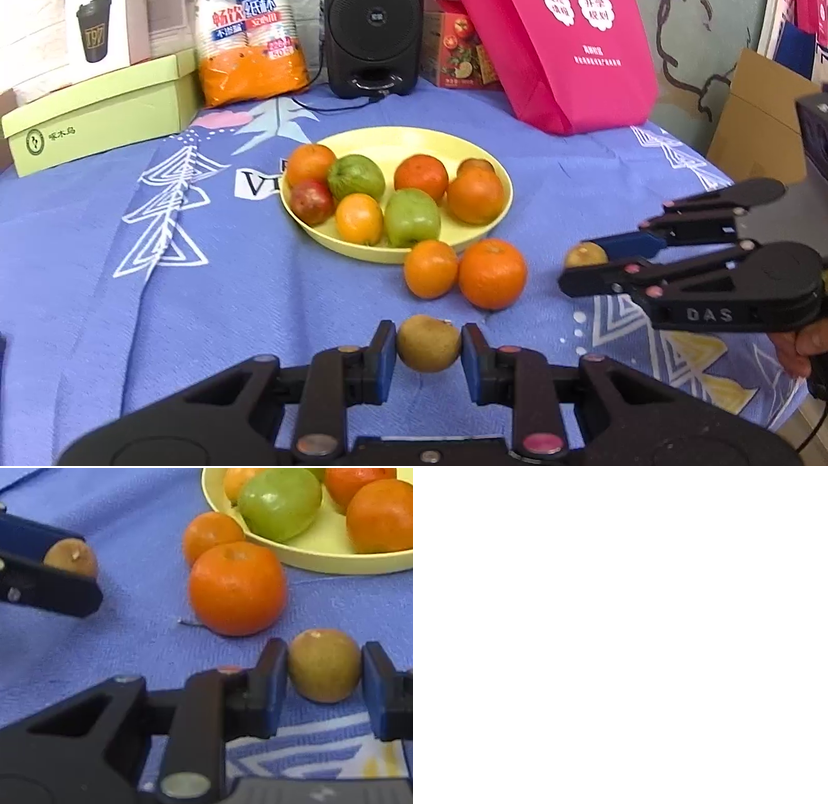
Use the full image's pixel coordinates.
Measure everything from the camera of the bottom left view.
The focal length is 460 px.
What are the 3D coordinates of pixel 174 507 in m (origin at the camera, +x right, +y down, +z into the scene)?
(-0.021, -0.075, 0.273)

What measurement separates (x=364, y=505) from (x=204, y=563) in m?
0.09

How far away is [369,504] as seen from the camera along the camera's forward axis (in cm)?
20.5

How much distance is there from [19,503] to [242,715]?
0.877 ft

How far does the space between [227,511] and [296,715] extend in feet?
0.45

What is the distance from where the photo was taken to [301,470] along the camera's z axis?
22.8cm

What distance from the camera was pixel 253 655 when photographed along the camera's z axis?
0.625 feet

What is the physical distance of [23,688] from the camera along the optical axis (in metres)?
0.20

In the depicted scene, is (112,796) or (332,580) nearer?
(112,796)

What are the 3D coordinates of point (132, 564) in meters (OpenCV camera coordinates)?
(-0.039, -0.036, 0.243)

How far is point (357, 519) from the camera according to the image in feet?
0.69

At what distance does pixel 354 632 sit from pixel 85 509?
178 mm

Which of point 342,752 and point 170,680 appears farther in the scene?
point 170,680

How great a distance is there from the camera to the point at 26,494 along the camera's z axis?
0.31 metres

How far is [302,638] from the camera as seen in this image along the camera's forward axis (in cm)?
13.5

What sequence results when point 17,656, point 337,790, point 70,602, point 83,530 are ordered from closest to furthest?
point 337,790 < point 70,602 < point 17,656 < point 83,530

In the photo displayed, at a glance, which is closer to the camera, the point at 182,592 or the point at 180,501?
the point at 182,592

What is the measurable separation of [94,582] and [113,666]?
0.119ft

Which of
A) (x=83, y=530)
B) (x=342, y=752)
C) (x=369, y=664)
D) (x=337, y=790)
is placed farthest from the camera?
(x=83, y=530)

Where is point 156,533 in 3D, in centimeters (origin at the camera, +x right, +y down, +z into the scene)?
(-2.9, -5.5, 25.7)

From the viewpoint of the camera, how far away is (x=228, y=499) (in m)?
0.27

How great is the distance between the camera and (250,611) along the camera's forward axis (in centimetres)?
17.9

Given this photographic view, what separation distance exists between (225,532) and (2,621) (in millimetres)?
123
